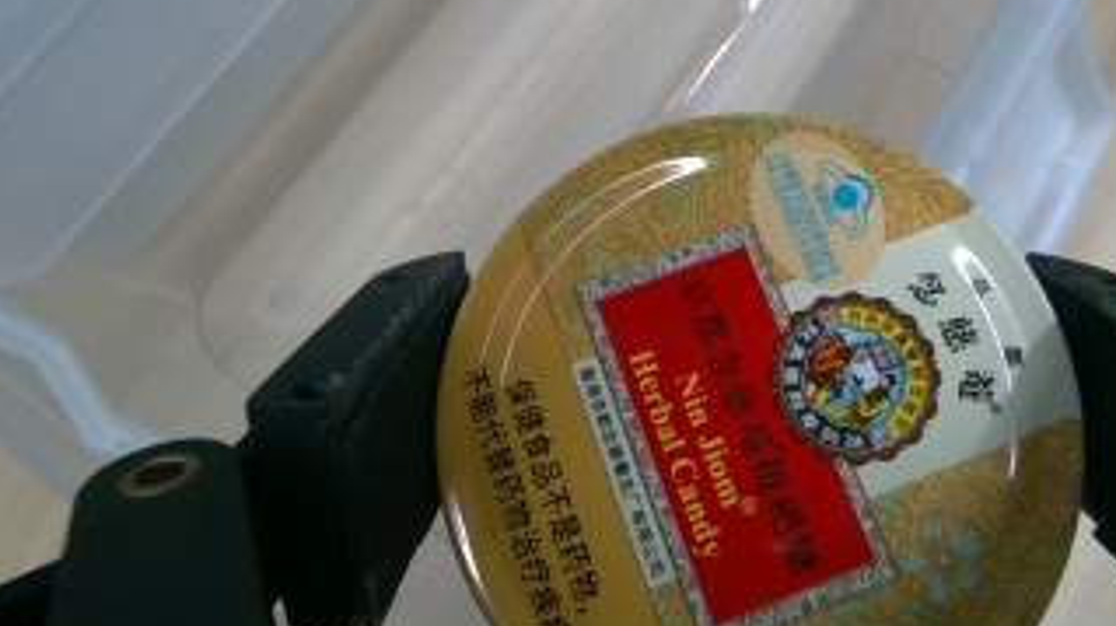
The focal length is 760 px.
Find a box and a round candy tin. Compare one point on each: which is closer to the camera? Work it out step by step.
Box: at (295, 40), depth ≈ 28.0 cm
Round candy tin: at (760, 428), depth ≈ 7.5 cm
Compare the depths: 7.5 < 28.0
Closer: round candy tin
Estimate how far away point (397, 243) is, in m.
0.252
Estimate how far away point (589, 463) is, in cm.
7.5
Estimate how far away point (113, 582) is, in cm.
5.1
